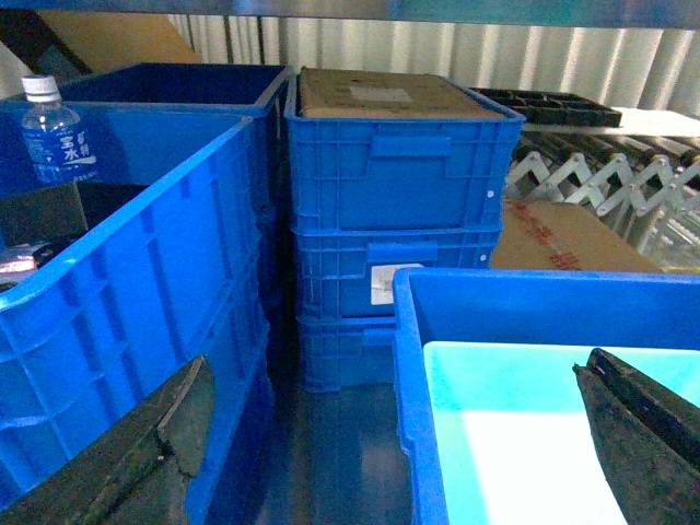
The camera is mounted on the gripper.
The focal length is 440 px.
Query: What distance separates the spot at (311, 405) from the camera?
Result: Roughly 781 mm.
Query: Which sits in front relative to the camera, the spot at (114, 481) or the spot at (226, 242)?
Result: The spot at (114, 481).
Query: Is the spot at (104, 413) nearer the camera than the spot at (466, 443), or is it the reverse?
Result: The spot at (104, 413).
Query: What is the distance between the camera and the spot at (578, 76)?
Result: Roughly 1536 mm.
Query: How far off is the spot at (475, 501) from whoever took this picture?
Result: Roughly 429 mm.
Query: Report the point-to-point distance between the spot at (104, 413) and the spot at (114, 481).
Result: Roughly 248 mm.
